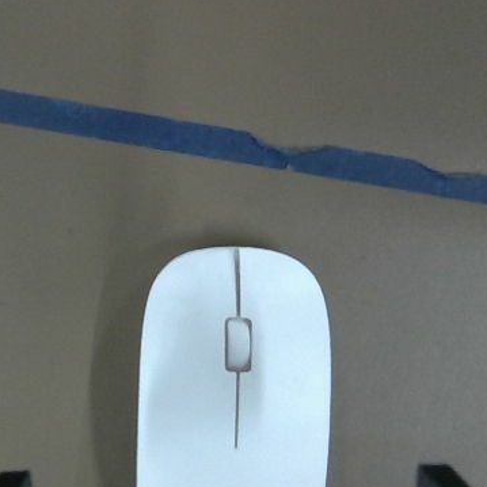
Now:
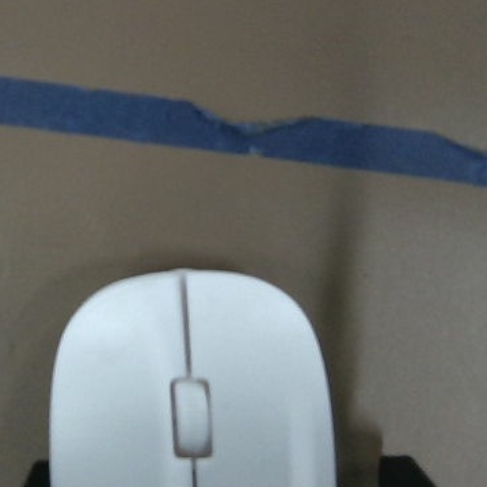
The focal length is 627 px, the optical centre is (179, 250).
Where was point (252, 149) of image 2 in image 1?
[289, 166]
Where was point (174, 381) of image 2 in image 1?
[227, 319]
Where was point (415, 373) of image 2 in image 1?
[395, 327]
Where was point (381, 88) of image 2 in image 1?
[378, 128]
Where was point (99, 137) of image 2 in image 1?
[184, 154]
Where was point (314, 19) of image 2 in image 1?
[334, 80]
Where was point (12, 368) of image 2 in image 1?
[113, 313]
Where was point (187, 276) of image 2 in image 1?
[240, 250]
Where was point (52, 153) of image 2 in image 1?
[151, 163]
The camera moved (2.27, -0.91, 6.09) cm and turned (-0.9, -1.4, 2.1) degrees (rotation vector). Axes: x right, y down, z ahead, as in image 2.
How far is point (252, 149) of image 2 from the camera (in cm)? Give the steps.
Match in image 1: (289, 166)
Lens distortion: small
Without the rotation = (289, 166) rotated by (0.9, 1.4, -2.1) degrees = (302, 151)
Disparity in x = 302 - 252 = 50 px
Pixels from centre = 302 - 179 = 123 px
Depth = (focal length * move right - pixels from centre * move ahead) / disparity = (627 * 2.27 - 123 * 6.09) / 50 = (1423.29 - 749.07) / 50 = 674.22 / 50 = 13.5 cm
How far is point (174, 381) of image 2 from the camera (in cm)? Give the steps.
Match in image 1: (227, 319)
Lens distortion: small
Without the rotation = (227, 319) rotated by (0.9, 1.4, -2.1) degrees = (245, 307)
Disparity in y = 307 - 381 = -74 px
Pixels from centre = 307 - 250 = 57 px
Depth = (focal length * move down - pixels from centre * move ahead) / disparity = (627 * (-0.91) - 57 * 6.09) / (-74) = (-570.57 - 347.13) / (-74) = -917.7 / (-74) = 12.4 cm
